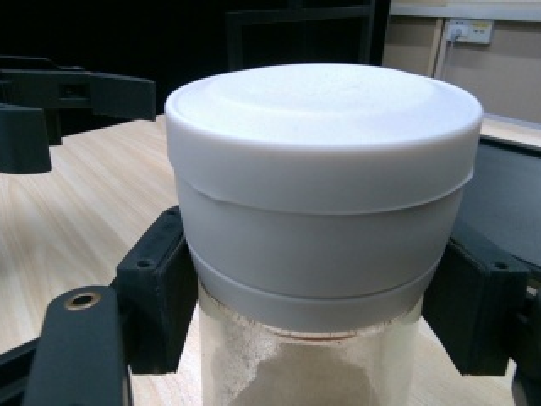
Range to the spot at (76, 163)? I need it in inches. Depth: 15.5 in.
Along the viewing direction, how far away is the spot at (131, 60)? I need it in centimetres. 125.3 cm, roughly.
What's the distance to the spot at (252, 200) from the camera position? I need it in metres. I'd say 0.054 m.
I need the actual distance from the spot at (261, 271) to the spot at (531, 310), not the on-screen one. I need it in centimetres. Estimated: 5.0 cm.
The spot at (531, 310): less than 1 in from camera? no
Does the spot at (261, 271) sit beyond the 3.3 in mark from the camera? no
